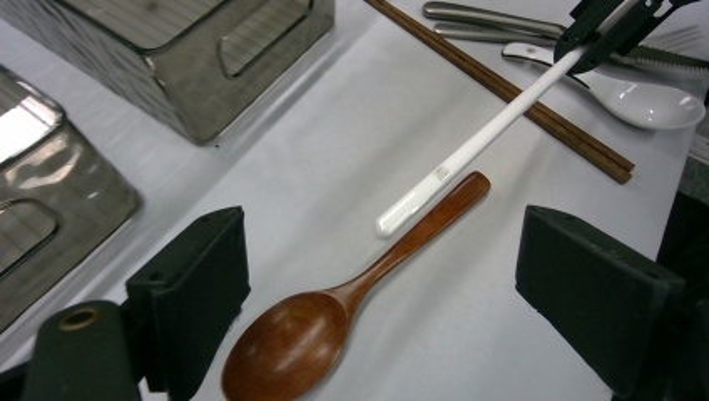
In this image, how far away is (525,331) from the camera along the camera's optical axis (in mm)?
191

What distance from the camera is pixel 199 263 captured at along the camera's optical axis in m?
0.074

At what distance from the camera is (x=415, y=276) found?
20.2 centimetres

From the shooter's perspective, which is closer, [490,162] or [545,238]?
[545,238]

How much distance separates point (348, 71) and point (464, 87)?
0.085m

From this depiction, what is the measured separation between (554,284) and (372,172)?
6.04 inches

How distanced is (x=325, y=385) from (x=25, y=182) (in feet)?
0.511

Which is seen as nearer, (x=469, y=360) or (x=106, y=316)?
(x=106, y=316)

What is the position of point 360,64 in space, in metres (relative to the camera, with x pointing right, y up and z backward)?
(0.004, 0.102, -0.270)

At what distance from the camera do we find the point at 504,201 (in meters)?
0.225

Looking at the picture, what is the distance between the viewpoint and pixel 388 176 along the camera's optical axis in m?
0.229

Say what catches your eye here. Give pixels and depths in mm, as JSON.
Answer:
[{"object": "wooden spoon", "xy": [335, 314], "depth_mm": 179}]

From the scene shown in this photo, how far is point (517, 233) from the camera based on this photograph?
216mm

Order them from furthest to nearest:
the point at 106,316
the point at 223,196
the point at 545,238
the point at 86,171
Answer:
1. the point at 223,196
2. the point at 86,171
3. the point at 545,238
4. the point at 106,316

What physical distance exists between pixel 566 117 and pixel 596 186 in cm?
5.6

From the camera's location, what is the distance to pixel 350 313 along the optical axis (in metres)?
0.182

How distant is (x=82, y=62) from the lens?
0.777ft

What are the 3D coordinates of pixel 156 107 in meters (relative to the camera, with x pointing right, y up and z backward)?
(-0.120, 0.057, -0.218)
